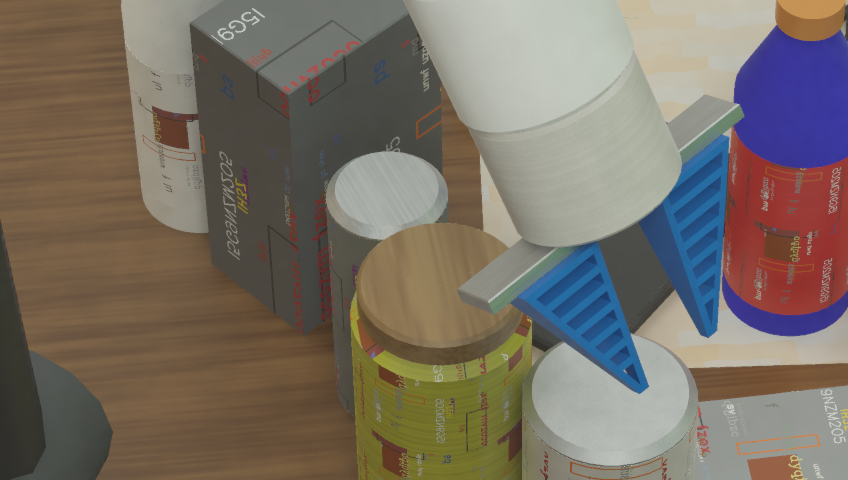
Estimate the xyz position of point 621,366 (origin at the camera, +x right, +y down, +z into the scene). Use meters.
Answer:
(0.069, 0.044, 1.234)

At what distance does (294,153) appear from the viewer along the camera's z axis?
1.565 m

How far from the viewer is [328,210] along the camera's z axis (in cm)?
153.1

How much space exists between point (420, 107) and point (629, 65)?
442mm

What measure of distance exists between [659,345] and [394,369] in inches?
4.59

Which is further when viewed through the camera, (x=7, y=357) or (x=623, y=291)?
(x=623, y=291)

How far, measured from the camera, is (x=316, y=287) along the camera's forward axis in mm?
1638

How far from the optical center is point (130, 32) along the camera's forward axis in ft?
5.322

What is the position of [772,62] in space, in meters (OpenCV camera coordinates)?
(0.152, -0.078, 1.547)

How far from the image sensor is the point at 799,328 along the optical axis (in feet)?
5.395

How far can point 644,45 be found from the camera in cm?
178.3

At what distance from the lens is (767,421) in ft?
5.224

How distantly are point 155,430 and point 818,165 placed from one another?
0.324 meters

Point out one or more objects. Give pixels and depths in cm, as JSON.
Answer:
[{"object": "jar", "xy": [436, 361], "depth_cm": 146.2}]

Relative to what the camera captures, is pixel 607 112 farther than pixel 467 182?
No

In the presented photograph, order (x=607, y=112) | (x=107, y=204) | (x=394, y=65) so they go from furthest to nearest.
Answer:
(x=107, y=204), (x=394, y=65), (x=607, y=112)

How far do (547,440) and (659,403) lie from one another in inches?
1.97

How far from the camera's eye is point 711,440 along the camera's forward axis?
1.585 m
